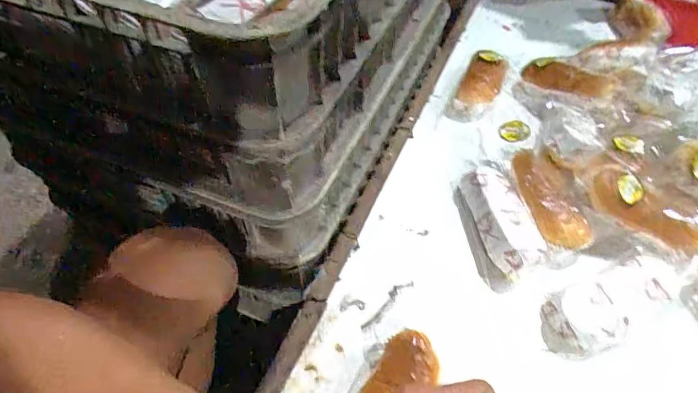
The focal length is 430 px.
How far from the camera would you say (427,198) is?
1.825 ft

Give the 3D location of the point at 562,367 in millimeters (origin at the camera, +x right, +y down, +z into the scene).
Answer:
(221, 176, 444)

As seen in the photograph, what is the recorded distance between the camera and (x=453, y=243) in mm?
518

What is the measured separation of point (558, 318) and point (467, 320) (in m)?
0.090

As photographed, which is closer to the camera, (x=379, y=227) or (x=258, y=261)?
(x=258, y=261)

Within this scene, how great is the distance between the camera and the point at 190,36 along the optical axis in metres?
0.229

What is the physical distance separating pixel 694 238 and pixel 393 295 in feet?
1.151

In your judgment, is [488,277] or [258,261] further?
[488,277]

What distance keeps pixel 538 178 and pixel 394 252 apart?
0.207 meters

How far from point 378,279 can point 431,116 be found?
278 mm

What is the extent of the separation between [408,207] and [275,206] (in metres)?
0.230

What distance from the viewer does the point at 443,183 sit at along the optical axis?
1.903 ft

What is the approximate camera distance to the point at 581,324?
0.429 meters

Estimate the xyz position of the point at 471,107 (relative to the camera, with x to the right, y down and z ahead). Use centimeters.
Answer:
(18.3, -13.4, 64.3)

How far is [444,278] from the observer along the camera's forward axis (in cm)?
49.0

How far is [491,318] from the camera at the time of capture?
46.4 centimetres

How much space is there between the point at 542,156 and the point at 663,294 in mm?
198

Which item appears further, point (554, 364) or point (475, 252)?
point (475, 252)

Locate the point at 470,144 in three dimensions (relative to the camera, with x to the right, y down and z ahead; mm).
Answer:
(174, -75, 611)

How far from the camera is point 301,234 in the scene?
1.442 ft

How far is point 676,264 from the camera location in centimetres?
49.9
